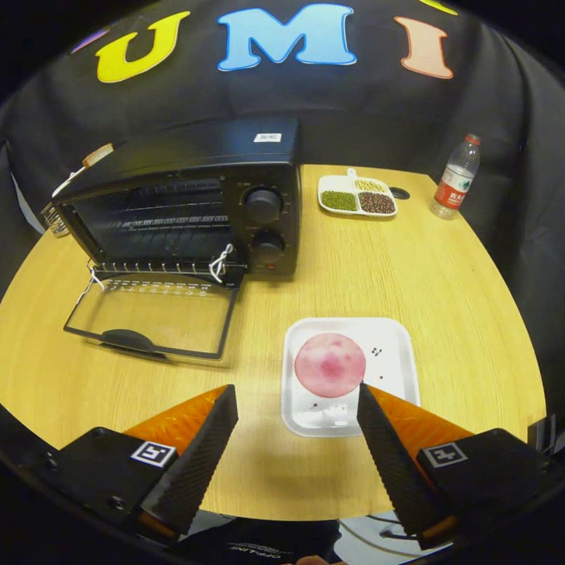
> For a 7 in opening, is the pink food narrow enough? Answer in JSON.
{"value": true}
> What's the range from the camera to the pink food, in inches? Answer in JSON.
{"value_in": 11.0}
